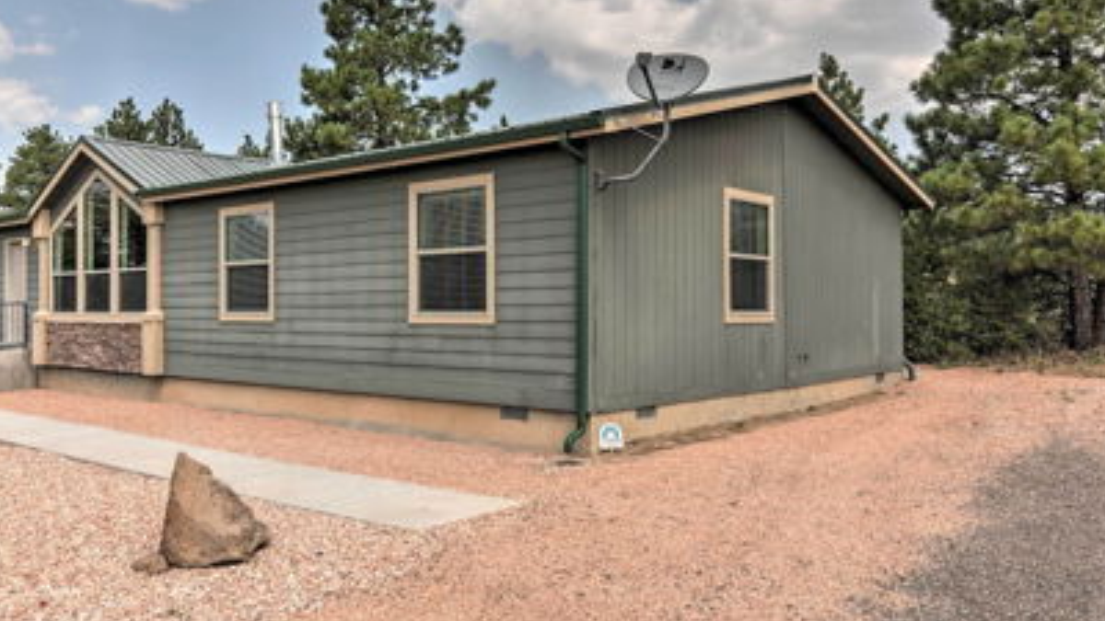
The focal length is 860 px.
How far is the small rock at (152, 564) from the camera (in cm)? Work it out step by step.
Opposite edges: (130, 568), (167, 560)
Physical size ≈ 19.9 cm
Size in pixels = √((167 - 130)² + (568 - 560)²) = 38 px
Depth = focal length × physical size / size in pixels = 860 × 19.9 / 38 = 450.4 cm
